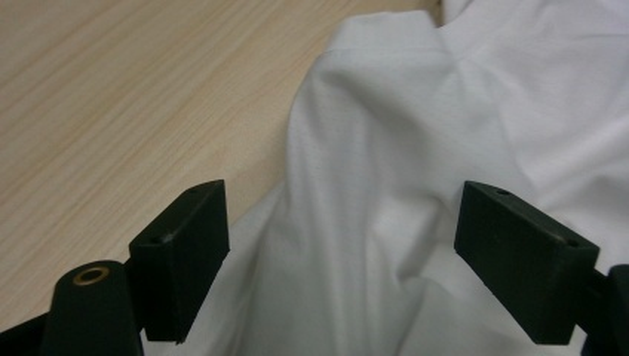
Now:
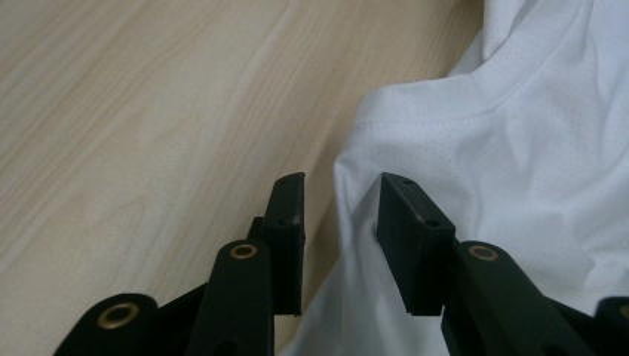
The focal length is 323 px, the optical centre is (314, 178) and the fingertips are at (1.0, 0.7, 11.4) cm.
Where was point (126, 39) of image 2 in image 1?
[218, 80]
